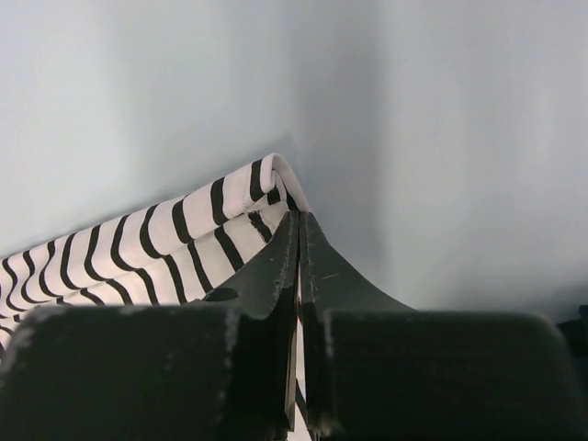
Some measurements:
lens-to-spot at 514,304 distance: 151 mm.
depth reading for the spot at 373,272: 163 mm.
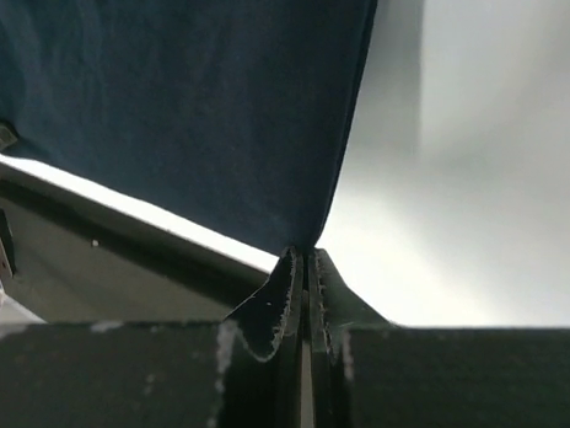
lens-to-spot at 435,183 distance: 186 mm.
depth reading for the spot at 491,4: 148 mm.
